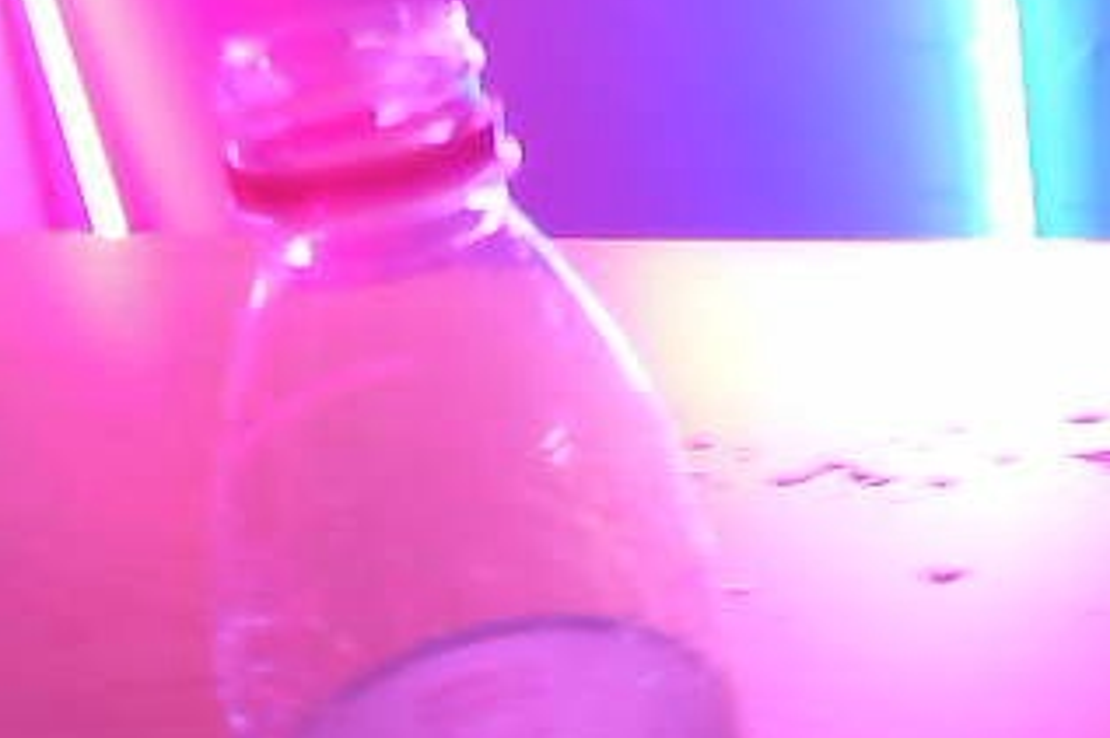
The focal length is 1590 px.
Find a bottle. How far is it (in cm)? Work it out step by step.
Location: (456, 529)
Edges: (220, 615), (698, 526)
Size in the image = √((698 - 220)² + (615 - 526)²) = 486 px
Physical size ≈ 5.9 cm
Distance from the camera = focal length · physical size / size in the image = 1590 · 5.9 / 486 = 19.3 cm
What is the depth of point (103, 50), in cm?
259.0
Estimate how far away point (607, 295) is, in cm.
74.9
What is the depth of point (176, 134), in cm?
257.9
